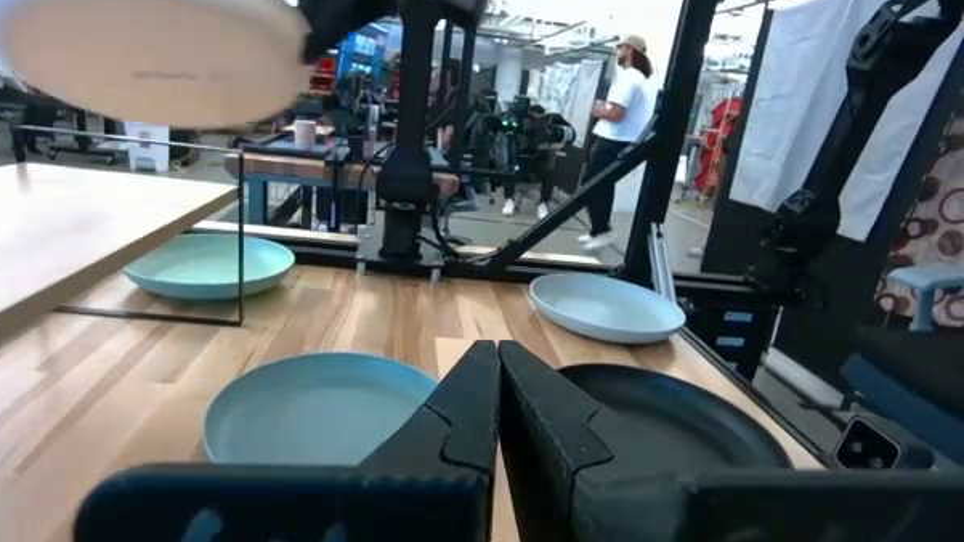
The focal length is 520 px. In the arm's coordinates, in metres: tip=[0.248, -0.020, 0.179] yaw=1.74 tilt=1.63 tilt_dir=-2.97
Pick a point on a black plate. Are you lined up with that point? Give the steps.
Black plate: pixel (677, 430)
Where the gripper would land if lowered straight down: below the image
Gap right in the image ≈ 0.200 m
Gap up in the image ≈ 0.287 m
Image right, in the arm's axes = (cos(yaw), sin(yaw)) = (cos(1.74), sin(1.74)) = (-0.168, 0.986)
Image up, in the arm's axes = (-sin(yaw), cos(yaw)) = (-0.986, -0.168)
Move = gap right × image right + gap up × image up = 0.200 × (-0.168, 0.986) + 0.287 × (-0.986, -0.168) = (-0.317, 0.149) m
Target = tip + move = (0.248, -0.020) + (-0.317, 0.149) = (-0.069, 0.129) m
Distance to move = √((-0.317)² + 0.149²) = 0.350 m
Lined up (within 0.02 m)? 0.350 ≥ 0.02, so no
